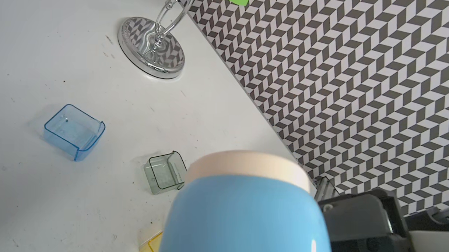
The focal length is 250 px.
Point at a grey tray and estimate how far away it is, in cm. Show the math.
Pixel: (165, 172)
Endpoints: (161, 155), (171, 190)
Size in the image = sqrt((171 - 161)^2 + (190 - 155)^2) = 36 px
Actual size: about 6.0 cm
Distance = focal length * actual size / size in the image = 250 * 6.0 / 36 = 41.7 cm
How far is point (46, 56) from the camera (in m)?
0.400
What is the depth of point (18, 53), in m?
0.373
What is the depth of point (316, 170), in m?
0.776
